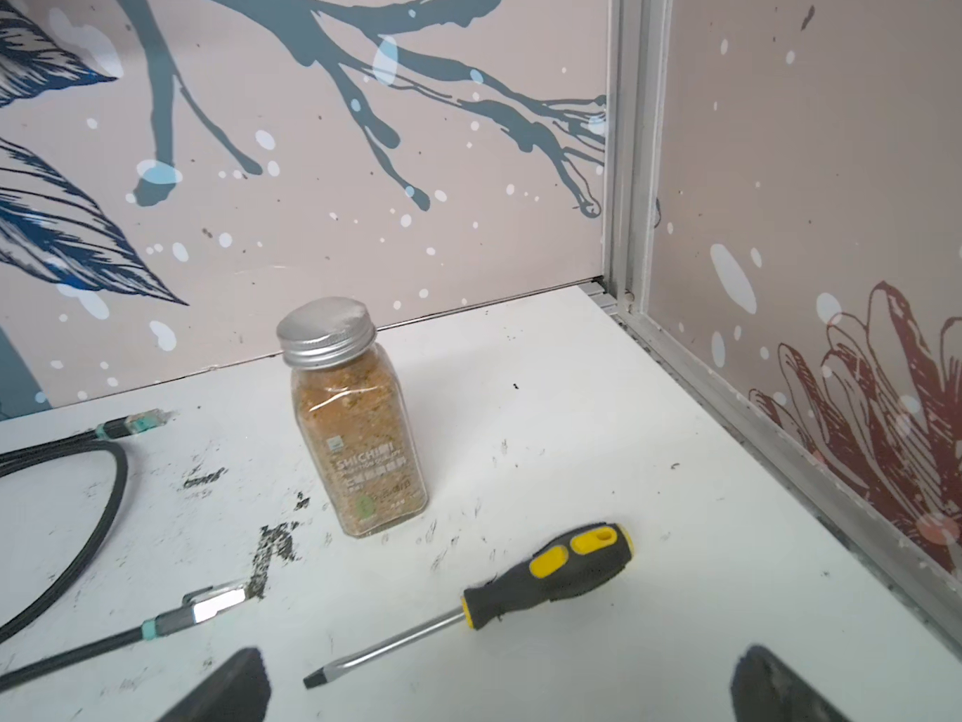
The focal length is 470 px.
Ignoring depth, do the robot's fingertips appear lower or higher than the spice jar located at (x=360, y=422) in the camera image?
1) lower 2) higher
1) lower
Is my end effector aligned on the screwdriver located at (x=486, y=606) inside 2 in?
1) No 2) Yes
1) No
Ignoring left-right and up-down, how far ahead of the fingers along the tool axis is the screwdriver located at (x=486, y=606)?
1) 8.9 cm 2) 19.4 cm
1) 8.9 cm
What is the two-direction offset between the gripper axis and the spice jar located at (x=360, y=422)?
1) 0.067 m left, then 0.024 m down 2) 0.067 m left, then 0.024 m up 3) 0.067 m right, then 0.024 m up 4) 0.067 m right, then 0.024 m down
1) 0.067 m left, then 0.024 m down
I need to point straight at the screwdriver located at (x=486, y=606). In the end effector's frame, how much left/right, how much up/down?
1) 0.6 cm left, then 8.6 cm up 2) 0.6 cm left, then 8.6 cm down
2) 0.6 cm left, then 8.6 cm down
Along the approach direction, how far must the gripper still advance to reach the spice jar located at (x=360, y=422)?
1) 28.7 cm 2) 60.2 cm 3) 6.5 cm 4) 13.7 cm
4) 13.7 cm
